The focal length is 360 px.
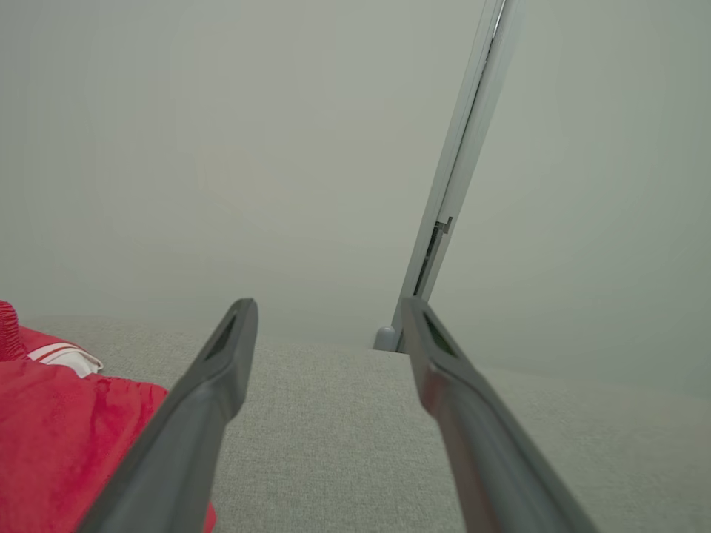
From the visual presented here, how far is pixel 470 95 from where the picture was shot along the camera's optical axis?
0.67 metres

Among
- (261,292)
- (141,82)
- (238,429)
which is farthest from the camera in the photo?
(261,292)

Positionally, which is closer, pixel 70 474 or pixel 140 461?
pixel 140 461

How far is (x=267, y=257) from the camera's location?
2.389 feet

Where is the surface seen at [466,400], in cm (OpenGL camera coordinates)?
(2.1, -2.6, -6.9)

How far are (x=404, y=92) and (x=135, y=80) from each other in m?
0.46

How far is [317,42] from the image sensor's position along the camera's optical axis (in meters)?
0.61

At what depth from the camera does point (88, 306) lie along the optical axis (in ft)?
2.37

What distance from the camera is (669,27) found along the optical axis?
656 mm

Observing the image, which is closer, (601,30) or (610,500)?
(610,500)

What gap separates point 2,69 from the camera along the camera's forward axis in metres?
0.56

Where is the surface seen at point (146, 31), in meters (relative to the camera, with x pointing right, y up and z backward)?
(-0.337, 0.380, -0.573)

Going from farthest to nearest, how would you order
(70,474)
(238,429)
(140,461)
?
(238,429) → (70,474) → (140,461)

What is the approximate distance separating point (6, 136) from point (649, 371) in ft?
4.89

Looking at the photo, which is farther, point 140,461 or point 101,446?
point 101,446

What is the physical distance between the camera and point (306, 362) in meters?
0.40

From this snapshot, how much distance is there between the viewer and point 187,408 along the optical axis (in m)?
0.07

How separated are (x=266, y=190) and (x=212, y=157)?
11.2 centimetres

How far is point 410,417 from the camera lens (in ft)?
1.12

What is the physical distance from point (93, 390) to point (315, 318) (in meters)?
0.57

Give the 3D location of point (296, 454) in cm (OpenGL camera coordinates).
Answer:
(-4.5, -14.5, -27.1)

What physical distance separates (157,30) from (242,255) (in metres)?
0.40

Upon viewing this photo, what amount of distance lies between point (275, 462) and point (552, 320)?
77.7 centimetres
